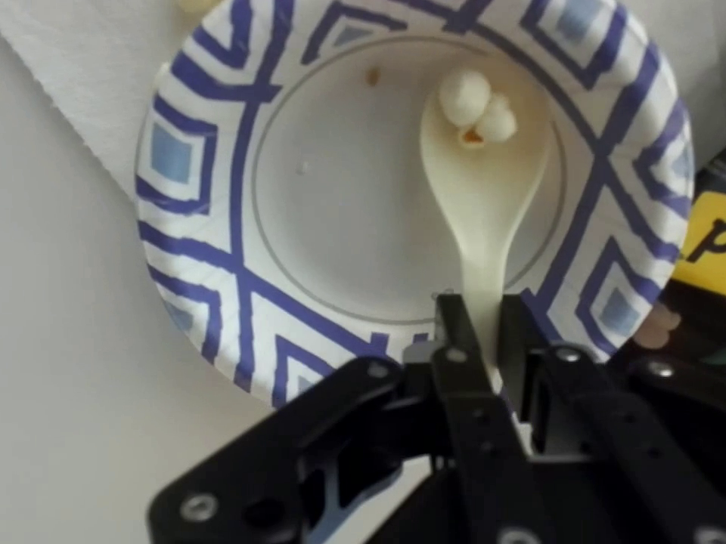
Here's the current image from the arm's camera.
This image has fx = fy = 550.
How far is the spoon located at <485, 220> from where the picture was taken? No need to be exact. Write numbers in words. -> Sixteen centimetres
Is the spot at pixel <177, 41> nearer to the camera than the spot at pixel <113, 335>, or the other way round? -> The spot at pixel <177, 41>
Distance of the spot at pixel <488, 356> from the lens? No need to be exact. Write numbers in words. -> Sixteen centimetres
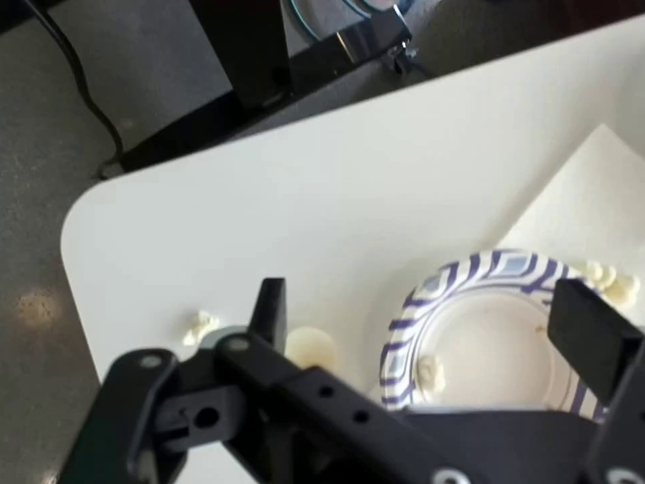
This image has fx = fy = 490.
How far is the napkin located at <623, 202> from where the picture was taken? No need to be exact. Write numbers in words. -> Thirty-two centimetres
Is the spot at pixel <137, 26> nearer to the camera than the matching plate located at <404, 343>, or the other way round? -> The matching plate located at <404, 343>
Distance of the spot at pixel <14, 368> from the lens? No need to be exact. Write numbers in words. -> One hundred thirteen centimetres
